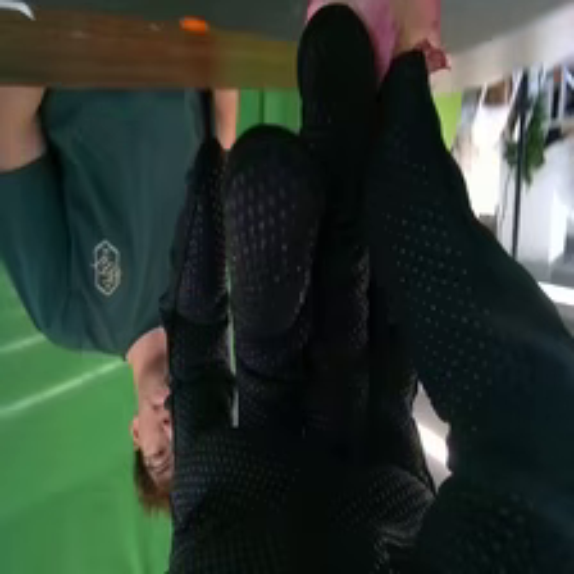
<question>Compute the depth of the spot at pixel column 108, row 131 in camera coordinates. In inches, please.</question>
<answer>around 23.1 inches</answer>
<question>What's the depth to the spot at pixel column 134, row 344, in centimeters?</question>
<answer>around 72.3 centimeters</answer>
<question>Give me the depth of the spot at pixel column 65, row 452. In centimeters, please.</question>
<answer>around 107.8 centimeters</answer>
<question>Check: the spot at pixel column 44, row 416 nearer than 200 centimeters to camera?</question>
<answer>yep</answer>
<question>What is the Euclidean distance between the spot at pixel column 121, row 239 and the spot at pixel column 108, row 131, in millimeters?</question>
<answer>around 132 millimeters</answer>
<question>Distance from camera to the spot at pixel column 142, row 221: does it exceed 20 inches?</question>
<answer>yep</answer>
